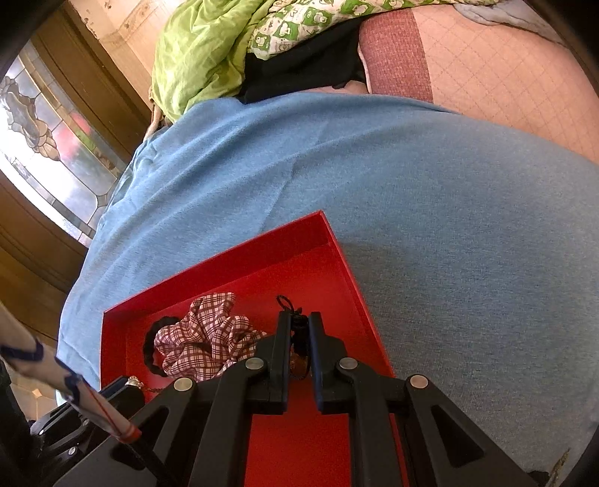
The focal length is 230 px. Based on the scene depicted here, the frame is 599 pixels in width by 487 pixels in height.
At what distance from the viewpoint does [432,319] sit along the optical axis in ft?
0.405

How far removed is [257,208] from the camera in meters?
0.220

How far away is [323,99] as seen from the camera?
0.265 meters

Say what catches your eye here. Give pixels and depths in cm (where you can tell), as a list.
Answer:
- plaid scrunchie [210,337]: 12.8 cm
- black cord pendant [297,337]
- blue cloth [449,206]: 15.6 cm
- stained-glass window [45,142]
- red tray [318,262]: 16.7 cm

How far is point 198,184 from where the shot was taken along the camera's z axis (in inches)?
10.51

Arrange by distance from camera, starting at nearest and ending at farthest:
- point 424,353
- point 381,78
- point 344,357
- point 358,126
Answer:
1. point 344,357
2. point 424,353
3. point 358,126
4. point 381,78

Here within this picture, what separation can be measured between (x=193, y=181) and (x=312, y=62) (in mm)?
293

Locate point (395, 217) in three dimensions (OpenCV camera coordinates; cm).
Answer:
(7.9, -3.2, 16.8)

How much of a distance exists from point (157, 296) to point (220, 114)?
0.336 m

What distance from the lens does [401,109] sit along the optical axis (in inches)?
9.51

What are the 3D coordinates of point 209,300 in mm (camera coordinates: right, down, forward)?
(-56, 27, 139)

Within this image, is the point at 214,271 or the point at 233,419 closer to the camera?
the point at 233,419

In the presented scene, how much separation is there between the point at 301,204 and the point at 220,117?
0.278 metres

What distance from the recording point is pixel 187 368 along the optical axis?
121 mm

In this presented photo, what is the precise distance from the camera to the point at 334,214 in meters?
0.188

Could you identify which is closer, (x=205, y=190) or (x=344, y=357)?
(x=344, y=357)

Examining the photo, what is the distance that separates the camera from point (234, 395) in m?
0.061

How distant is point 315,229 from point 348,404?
116 mm
